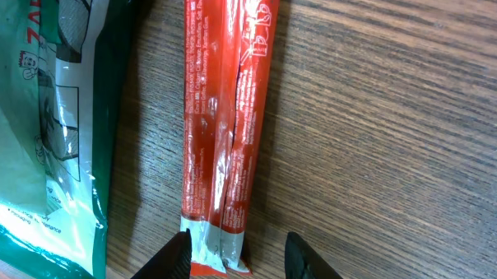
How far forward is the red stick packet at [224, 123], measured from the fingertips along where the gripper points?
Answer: That'd be 10 millimeters.
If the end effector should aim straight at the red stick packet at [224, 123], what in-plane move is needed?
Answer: Just 4 millimeters to the left and 42 millimeters up.
